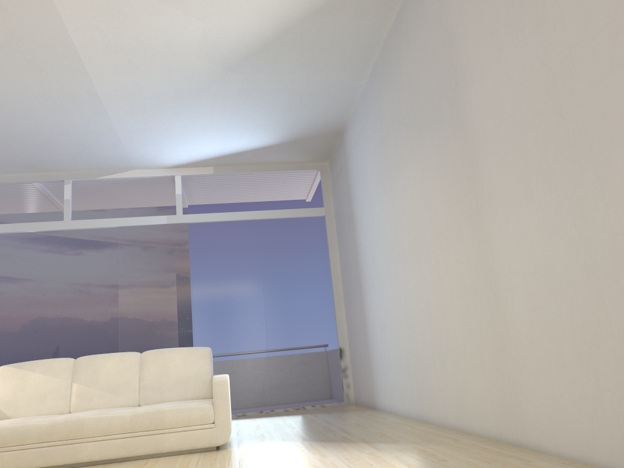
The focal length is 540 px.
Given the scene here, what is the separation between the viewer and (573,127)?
8.30 feet

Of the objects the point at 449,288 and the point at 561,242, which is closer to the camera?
the point at 561,242

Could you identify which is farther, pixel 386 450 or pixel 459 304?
pixel 459 304

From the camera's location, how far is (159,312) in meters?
7.47

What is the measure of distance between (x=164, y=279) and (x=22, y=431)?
3.65 metres

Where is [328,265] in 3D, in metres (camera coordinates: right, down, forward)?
(0.25, 0.47, 7.97)

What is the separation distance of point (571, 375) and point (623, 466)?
449mm

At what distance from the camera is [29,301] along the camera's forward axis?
11.7 metres

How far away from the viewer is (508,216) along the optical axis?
10.4ft

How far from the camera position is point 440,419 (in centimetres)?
440

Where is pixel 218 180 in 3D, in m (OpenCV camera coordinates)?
(-1.46, -0.83, 8.42)

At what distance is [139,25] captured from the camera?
470 cm

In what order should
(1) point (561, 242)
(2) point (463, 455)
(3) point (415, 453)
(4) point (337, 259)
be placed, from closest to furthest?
(1) point (561, 242) < (2) point (463, 455) < (3) point (415, 453) < (4) point (337, 259)

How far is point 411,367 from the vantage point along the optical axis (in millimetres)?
5041

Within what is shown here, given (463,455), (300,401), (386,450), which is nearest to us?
(463,455)

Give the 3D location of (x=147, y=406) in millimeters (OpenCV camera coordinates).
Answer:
(-1341, 1401, 4396)

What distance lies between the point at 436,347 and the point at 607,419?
2.01 m

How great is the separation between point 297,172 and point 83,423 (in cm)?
507

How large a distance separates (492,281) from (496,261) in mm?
151

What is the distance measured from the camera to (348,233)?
23.9 ft

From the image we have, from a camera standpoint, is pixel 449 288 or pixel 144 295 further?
pixel 144 295

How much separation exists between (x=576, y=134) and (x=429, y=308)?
88.9 inches

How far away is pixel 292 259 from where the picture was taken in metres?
7.92
